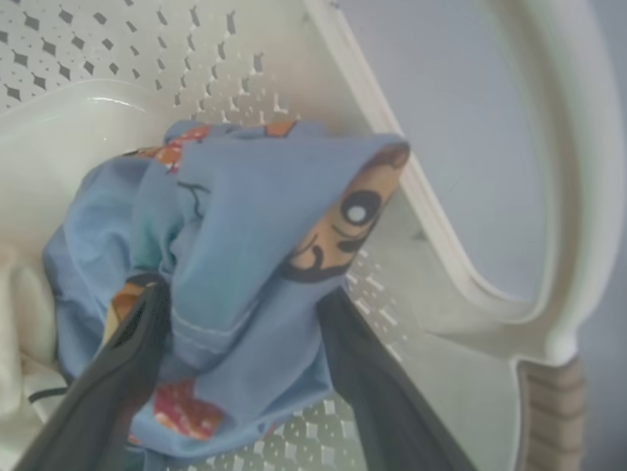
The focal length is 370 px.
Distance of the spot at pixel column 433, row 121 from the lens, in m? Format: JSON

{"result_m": 0.210}

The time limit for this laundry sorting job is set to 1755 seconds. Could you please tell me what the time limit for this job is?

The time limit for this job is 1755 seconds.

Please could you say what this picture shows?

The picture shows two dark gripper fingers at a crumpled blue printed cloth inside a white perforated laundry basket.

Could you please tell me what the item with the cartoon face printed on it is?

It is a crumpled piece of blue fabric, possibly a garment.

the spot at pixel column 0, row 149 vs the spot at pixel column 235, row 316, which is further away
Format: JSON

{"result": "spot at pixel column 0, row 149"}

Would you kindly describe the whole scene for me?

A crumpled blue cloth with a colorful cartoon print lies in a white plastic basket with small holes in it. Some cream-colored fabric is at the left edge, and two dark gripper fingers reach in from the bottom. A plain grayish surface is visible outside the basket.

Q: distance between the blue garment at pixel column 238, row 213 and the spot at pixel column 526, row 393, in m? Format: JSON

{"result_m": 0.065}

